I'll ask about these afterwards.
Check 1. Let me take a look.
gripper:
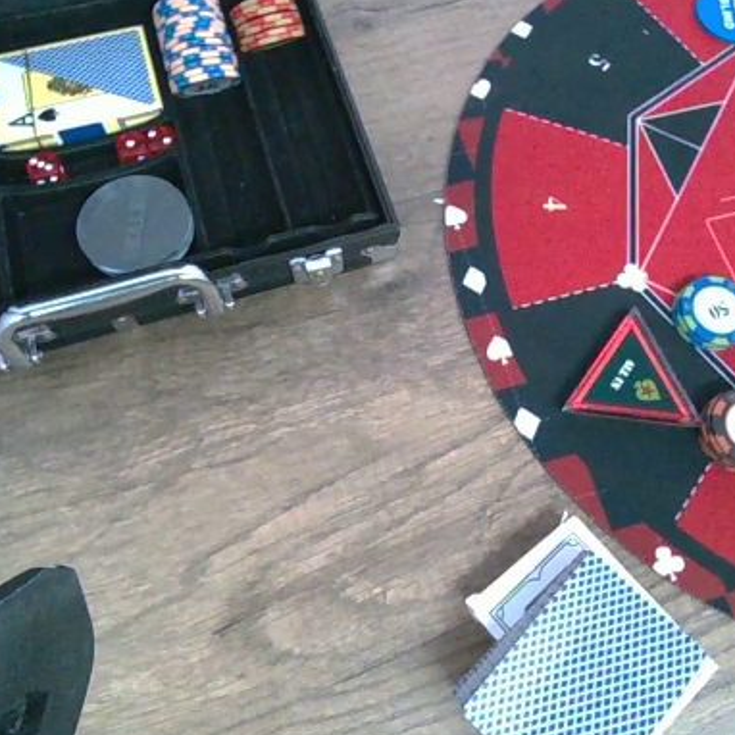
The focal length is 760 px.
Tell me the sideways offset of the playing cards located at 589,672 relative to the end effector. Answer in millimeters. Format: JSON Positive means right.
{"right_mm": 63}
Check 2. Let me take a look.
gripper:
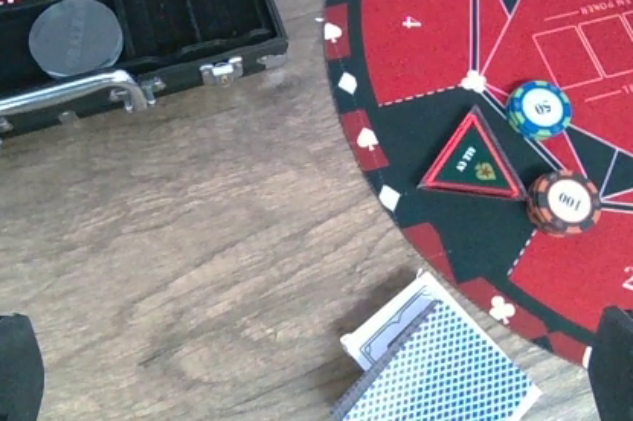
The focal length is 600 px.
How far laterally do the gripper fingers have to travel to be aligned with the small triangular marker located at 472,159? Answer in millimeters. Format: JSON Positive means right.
{"right_mm": 103}
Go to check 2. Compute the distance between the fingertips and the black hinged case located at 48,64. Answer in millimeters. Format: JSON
{"value_mm": 352}
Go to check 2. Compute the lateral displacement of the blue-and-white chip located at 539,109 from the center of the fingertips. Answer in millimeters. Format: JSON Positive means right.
{"right_mm": 150}
